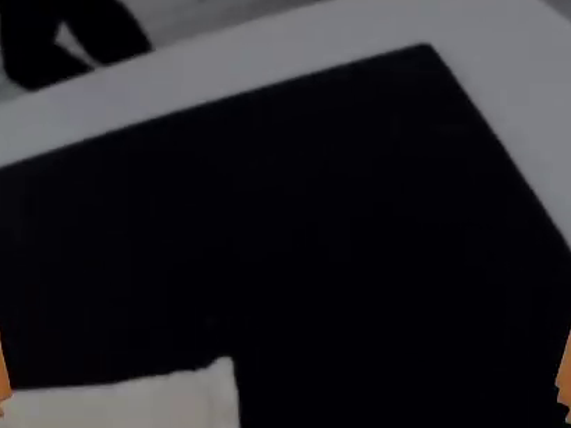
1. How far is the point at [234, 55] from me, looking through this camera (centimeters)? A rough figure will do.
roughly 97 cm
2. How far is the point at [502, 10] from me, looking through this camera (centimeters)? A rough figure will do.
roughly 90 cm
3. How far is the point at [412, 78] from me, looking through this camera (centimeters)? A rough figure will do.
roughly 76 cm
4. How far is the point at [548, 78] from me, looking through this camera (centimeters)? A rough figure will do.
roughly 73 cm
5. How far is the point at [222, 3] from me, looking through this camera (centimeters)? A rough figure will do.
roughly 349 cm
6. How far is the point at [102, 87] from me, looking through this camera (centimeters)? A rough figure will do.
roughly 101 cm
